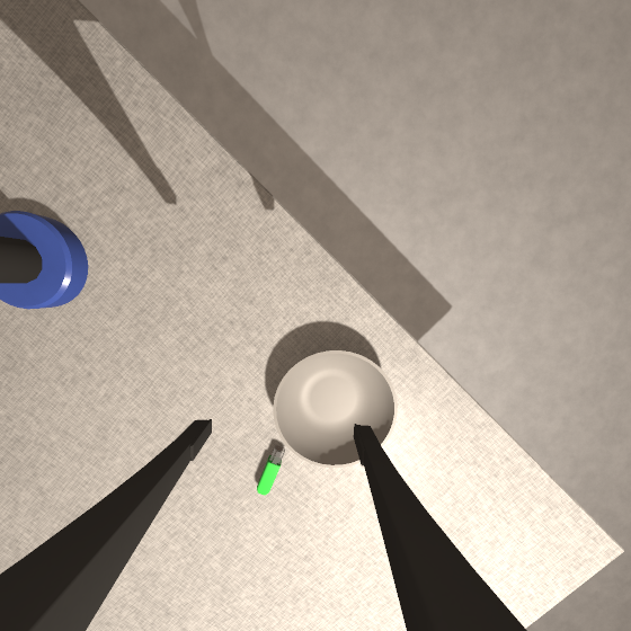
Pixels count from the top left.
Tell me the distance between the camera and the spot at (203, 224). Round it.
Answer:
25 centimeters
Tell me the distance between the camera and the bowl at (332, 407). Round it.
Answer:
27 centimeters
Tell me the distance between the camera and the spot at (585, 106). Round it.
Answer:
83 centimeters
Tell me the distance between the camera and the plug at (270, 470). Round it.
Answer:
27 centimeters
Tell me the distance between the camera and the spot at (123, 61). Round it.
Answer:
23 centimeters
